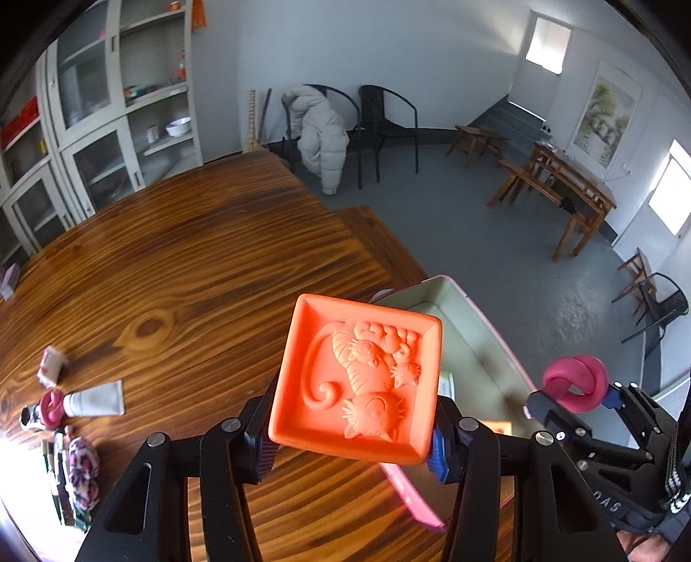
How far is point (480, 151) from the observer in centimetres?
287.8

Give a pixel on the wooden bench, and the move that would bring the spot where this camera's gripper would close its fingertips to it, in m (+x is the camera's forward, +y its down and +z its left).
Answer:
(378, 241), offset (0.751, -0.245, -0.096)

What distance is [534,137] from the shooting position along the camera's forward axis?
246.5 cm

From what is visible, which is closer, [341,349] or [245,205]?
[341,349]

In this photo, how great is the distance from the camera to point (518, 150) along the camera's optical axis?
2577 mm

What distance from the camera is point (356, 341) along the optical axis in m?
0.09

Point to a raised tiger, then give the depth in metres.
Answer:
(359,376), 0.084 metres

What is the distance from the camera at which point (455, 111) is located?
247.1cm

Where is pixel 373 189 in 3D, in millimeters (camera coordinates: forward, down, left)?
(1909, -878, -180)

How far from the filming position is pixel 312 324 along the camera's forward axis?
91 mm

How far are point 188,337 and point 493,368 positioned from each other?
14.88 inches

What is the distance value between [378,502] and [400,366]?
0.21 metres

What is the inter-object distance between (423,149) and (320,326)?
320.6cm

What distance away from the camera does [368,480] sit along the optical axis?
8.73 inches

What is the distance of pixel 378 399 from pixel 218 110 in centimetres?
201.8

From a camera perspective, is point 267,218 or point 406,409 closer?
point 406,409

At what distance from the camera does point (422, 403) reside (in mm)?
81

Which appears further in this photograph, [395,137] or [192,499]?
[395,137]

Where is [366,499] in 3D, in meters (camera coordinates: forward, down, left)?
(0.209, 0.191, -0.017)
